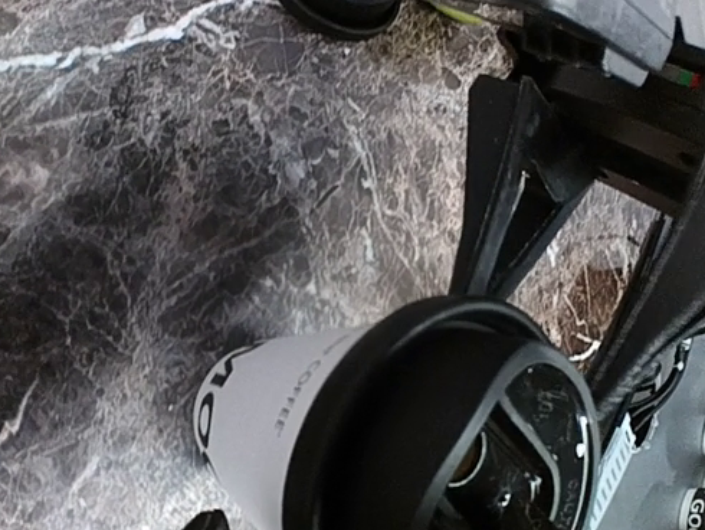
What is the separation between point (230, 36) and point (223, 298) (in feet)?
0.384

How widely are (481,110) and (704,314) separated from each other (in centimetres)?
9.1

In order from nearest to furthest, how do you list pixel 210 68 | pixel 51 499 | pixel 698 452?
1. pixel 51 499
2. pixel 210 68
3. pixel 698 452

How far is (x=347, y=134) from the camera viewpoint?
236mm

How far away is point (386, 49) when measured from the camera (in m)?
0.259

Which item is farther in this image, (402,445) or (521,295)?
(521,295)

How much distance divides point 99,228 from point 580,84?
6.46 inches

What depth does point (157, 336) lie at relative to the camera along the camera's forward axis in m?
0.174

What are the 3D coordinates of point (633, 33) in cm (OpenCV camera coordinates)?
(4.3, -3.5, 6.1)

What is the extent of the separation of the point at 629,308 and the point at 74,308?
0.173 metres

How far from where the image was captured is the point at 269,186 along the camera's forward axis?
208mm

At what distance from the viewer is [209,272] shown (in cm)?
18.8

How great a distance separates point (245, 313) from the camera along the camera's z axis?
0.641ft

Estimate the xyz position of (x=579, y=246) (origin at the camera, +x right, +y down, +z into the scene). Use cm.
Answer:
(17.6, -1.4, 35.7)

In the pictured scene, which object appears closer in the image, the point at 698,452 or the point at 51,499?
the point at 51,499

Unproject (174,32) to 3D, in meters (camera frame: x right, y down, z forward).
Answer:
(-0.076, -0.100, 0.188)

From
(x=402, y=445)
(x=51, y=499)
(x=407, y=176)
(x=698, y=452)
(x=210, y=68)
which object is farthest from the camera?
(x=698, y=452)

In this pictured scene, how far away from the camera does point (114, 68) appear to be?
17.1 centimetres

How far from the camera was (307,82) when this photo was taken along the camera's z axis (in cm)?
22.5

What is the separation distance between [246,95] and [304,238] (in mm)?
68

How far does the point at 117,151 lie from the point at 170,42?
5.5cm

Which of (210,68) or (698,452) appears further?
(698,452)

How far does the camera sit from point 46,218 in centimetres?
15.3
